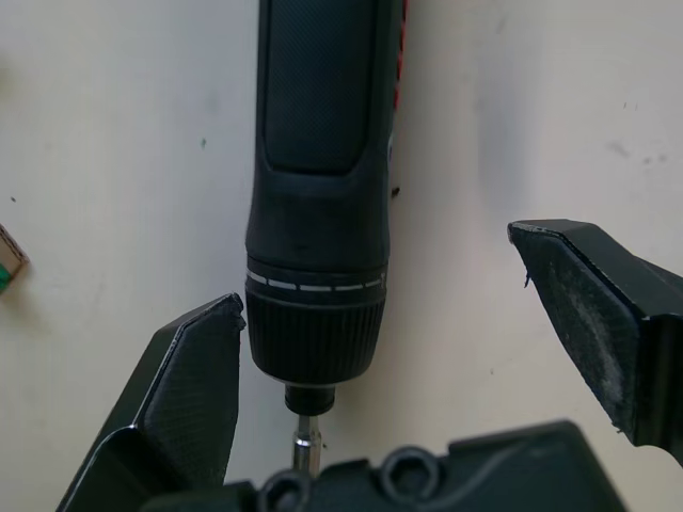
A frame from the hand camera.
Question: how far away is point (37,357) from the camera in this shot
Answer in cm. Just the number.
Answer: 15.2

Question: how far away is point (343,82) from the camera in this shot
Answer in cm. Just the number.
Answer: 9.4

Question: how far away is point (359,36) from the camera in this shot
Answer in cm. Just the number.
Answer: 9.3

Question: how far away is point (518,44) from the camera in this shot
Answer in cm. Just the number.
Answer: 12.0

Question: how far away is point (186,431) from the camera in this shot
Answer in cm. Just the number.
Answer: 7.2

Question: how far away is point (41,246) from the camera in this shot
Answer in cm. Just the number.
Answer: 14.3

